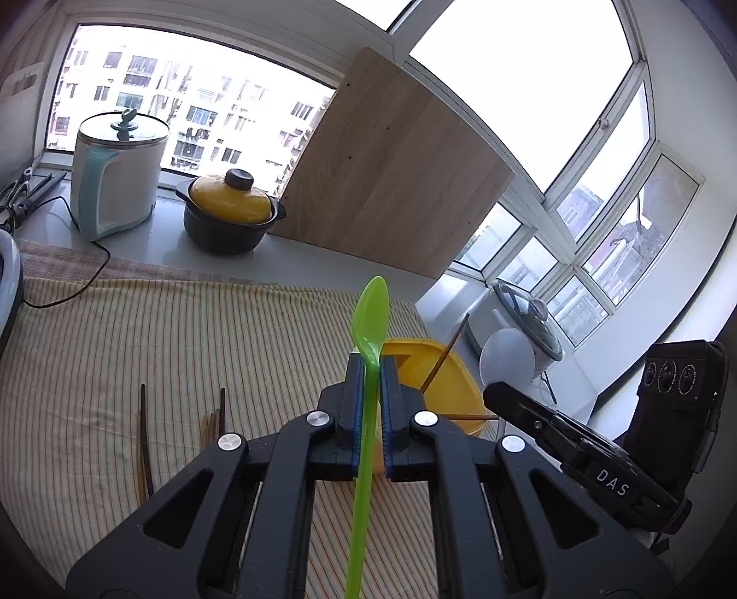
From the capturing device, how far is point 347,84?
0.40 meters

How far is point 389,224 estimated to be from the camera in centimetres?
65.7

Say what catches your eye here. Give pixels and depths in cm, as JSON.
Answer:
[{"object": "yellow tub", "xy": [452, 369], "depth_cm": 30.3}, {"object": "leaning wooden board", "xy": [392, 175], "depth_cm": 56.7}, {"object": "striped cloth", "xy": [138, 346], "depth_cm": 23.2}, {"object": "yellow-lidded dark pot", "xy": [231, 212], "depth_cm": 37.5}, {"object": "green plastic spoon", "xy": [370, 318], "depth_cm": 13.2}]

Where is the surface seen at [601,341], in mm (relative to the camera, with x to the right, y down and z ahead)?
(1437, 302, 1304)

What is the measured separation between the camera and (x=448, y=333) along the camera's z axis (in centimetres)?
67.1

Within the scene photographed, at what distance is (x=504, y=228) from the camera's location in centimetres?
106.6

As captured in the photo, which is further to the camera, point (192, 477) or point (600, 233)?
point (600, 233)

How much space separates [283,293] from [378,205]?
0.31 m

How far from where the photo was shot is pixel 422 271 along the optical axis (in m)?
0.83

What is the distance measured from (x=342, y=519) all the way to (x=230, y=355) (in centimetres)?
22.7

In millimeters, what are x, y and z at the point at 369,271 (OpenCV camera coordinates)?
(-1, -49, 667)

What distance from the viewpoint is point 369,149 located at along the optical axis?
506 mm

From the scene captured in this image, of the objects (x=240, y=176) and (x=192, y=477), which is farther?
(x=240, y=176)

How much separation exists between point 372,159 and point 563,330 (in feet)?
5.84

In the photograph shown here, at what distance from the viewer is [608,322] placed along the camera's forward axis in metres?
1.29

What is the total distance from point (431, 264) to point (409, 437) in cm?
77.9

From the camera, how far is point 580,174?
90.4 cm

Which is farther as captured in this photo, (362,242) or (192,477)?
(362,242)
